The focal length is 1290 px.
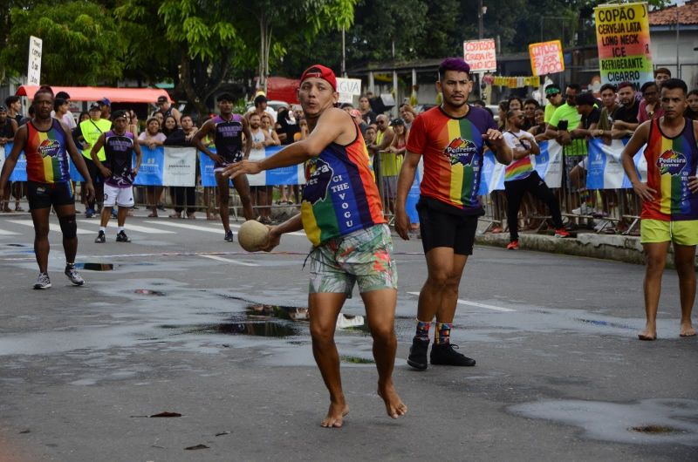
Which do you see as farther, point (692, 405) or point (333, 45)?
point (333, 45)

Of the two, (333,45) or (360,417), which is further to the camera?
(333,45)

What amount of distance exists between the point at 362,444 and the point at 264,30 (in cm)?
4126

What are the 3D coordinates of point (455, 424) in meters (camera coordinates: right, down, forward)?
(0.54, 0.99, 6.61)

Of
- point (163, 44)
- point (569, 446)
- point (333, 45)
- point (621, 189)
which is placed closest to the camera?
point (569, 446)

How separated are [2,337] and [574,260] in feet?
28.1

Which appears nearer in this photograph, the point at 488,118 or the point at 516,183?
the point at 488,118

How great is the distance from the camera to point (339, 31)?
7056 cm

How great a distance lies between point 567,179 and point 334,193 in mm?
11300

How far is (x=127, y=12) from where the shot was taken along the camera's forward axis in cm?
5206

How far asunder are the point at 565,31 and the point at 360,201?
6136cm

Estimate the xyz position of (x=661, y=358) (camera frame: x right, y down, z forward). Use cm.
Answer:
(210, 86, 868)

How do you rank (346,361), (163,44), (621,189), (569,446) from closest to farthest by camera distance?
(569,446) < (346,361) < (621,189) < (163,44)

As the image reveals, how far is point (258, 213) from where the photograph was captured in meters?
23.3

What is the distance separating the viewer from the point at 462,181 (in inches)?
330

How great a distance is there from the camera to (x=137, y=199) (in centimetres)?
2667

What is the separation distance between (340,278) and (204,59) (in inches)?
1817

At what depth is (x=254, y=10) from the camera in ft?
153

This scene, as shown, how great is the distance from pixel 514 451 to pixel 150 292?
22.5 feet

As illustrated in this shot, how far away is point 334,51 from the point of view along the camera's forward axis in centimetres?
7006

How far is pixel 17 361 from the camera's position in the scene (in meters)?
8.49

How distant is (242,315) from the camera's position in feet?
35.1

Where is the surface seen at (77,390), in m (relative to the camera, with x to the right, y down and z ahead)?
(-1.57, 0.92, 7.46)
